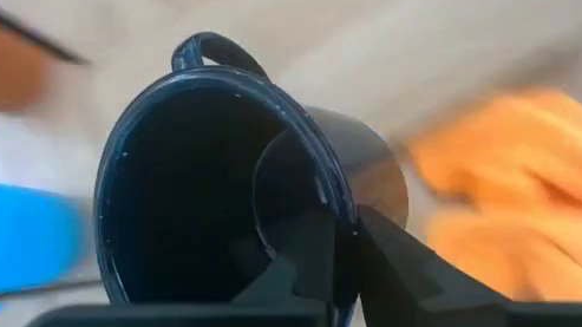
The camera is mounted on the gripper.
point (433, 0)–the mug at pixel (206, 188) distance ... 0.234 metres
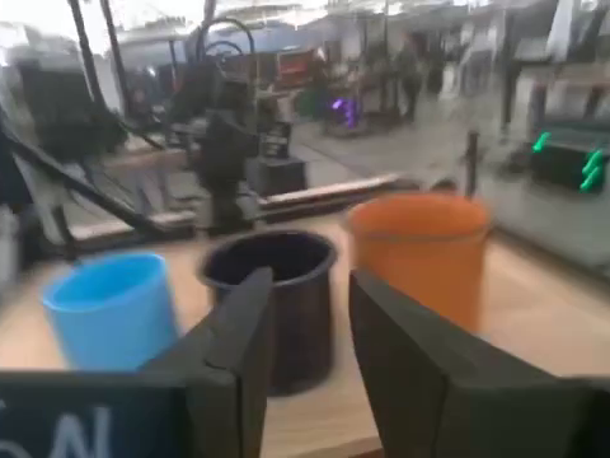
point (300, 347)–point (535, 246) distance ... 0.405 metres
